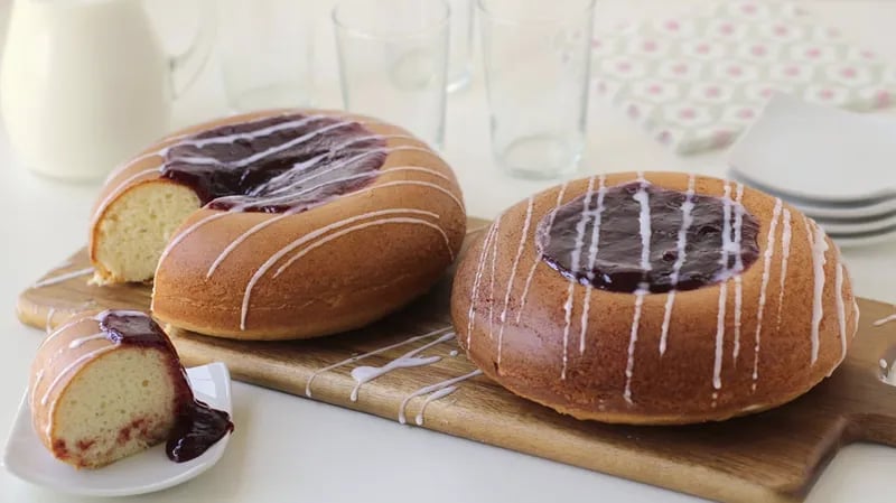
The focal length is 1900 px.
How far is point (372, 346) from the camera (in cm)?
116.7
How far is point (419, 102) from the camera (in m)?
1.401
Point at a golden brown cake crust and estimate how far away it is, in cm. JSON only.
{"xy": [687, 327], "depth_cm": 104.3}
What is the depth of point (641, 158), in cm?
142.3
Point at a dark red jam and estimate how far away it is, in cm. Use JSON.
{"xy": [664, 240], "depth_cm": 110.3}
